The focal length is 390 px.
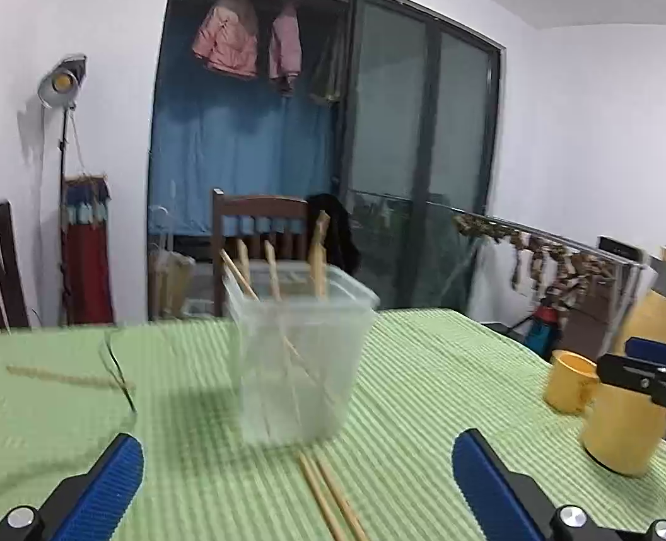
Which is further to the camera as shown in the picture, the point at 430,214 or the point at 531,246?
the point at 430,214

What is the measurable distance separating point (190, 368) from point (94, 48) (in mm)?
1769

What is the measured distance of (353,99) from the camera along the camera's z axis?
2.22 metres

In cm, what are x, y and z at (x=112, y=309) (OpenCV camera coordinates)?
(-106.3, 16.2, 165.5)

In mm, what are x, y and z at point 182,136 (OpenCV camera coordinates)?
(-1202, -1146, 2907)

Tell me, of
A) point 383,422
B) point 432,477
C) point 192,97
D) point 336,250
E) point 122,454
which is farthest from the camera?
point 192,97

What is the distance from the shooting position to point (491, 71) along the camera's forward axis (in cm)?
258.0

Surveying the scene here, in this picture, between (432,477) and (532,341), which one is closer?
(432,477)

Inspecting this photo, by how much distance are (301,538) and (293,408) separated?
153 mm

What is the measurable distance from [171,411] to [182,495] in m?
0.15

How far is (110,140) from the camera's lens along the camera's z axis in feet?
5.21

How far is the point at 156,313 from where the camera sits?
225.4cm

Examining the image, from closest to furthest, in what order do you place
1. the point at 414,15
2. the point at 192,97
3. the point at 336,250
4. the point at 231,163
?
the point at 336,250
the point at 414,15
the point at 192,97
the point at 231,163

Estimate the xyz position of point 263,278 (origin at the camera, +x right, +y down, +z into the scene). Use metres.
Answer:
(-0.089, 0.010, 0.494)

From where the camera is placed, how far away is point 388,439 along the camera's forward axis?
455 mm

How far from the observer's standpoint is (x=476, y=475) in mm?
90

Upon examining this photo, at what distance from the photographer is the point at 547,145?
2.60 meters

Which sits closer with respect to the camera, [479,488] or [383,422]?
[479,488]

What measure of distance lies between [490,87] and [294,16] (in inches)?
60.43

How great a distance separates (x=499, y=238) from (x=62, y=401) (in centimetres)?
248.7

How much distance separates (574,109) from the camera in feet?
7.64

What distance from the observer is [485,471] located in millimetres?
86

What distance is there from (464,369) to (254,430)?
436mm
